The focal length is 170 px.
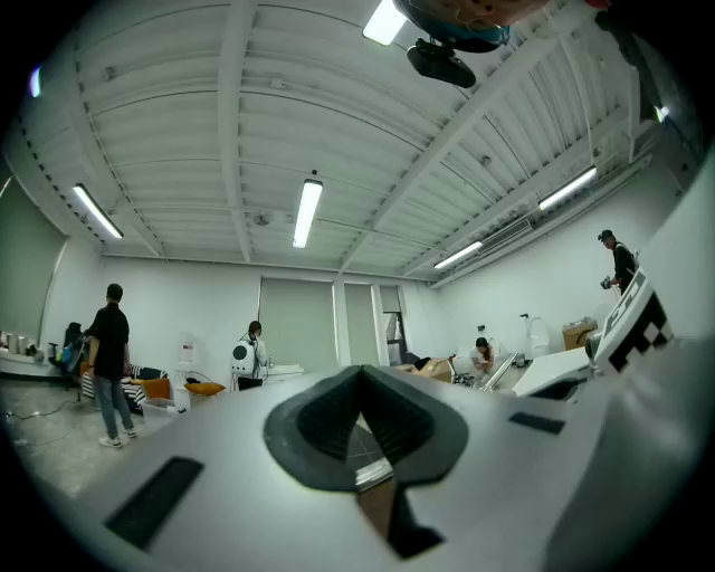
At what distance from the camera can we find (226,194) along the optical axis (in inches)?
64.51

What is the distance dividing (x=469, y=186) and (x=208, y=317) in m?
4.650

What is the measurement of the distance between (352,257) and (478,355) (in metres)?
2.808

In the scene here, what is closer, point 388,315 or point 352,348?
point 352,348

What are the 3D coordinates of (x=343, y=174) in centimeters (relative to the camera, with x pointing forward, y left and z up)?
(170.4, 16.3, 124.4)

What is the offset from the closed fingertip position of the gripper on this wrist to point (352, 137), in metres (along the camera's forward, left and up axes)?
(1.191, 0.060, 1.449)

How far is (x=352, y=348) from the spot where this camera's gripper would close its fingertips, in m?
3.562

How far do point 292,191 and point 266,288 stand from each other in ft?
6.811

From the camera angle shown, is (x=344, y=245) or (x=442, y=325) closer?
(x=344, y=245)

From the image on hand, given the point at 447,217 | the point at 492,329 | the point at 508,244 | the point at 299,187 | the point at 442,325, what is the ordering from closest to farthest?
the point at 299,187
the point at 447,217
the point at 508,244
the point at 492,329
the point at 442,325

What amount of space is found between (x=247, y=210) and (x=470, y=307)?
509.0 centimetres

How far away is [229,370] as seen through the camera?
2.261 meters

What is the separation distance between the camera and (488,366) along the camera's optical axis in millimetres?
2112

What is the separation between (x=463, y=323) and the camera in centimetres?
411.8

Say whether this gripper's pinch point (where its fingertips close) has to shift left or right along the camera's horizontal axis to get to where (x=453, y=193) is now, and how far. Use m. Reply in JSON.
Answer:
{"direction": "right", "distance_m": 1.328}

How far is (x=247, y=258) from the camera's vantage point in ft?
8.989

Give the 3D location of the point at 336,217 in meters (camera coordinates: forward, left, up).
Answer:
(2.375, 0.311, 0.997)

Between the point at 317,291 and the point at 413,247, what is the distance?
7.362 feet

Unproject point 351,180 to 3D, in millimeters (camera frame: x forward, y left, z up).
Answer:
(1790, 77, 1224)

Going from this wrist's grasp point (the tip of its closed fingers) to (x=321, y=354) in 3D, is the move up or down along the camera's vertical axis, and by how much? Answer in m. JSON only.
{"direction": "down", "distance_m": 1.333}

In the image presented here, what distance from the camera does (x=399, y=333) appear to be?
424.4cm

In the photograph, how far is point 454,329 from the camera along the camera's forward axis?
4.344m

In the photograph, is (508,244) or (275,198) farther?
(508,244)

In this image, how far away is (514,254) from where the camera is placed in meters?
2.998

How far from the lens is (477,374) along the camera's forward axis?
7.513 feet

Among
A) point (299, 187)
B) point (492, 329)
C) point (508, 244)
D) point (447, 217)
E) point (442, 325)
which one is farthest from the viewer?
point (442, 325)

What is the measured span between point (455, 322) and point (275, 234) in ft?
15.921
